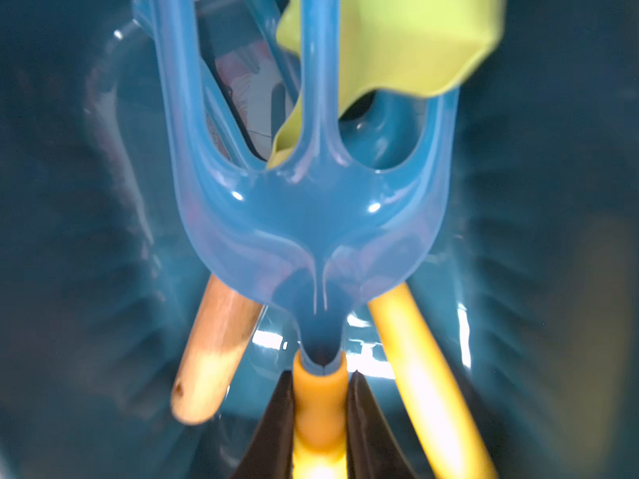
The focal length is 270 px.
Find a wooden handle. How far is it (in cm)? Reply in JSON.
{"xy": [228, 313], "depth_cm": 11.0}
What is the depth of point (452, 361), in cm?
13.2
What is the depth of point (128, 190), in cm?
11.0
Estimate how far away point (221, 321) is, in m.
0.111
